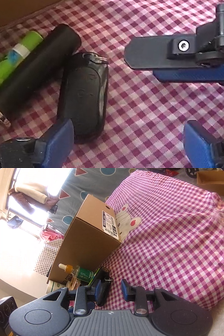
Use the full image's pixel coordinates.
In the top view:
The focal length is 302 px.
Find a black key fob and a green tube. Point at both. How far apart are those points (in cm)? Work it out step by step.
Black key fob: at (85, 97), depth ≈ 16.9 cm
Green tube: at (3, 67), depth ≈ 17.7 cm
Difference across the image ≈ 5.6 cm
Depth difference = 17.7 - 16.9 = 0.8 cm
Total distance = √(difference across the image² + depth difference²) = √(5.6² + 0.8²) = 5.7 cm
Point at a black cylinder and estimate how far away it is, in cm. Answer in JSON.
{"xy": [37, 69], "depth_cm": 17.4}
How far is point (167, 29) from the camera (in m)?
0.223
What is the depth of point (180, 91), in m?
0.193
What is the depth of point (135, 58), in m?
0.147
